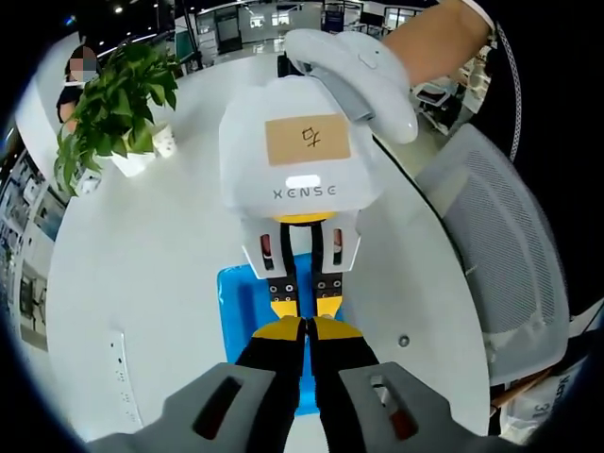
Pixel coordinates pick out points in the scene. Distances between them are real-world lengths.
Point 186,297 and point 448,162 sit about 48.4 cm from each other.
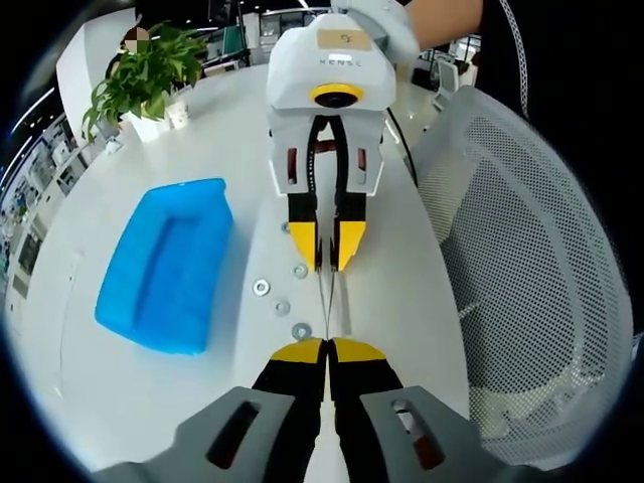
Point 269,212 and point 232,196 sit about 6.2 cm from each other.
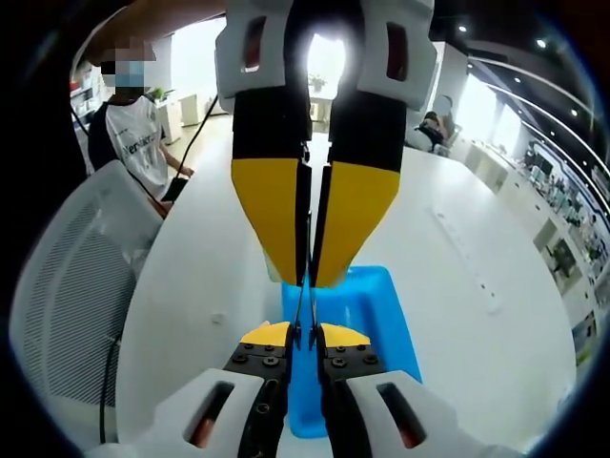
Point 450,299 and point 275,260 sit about 31.4 cm from each other.
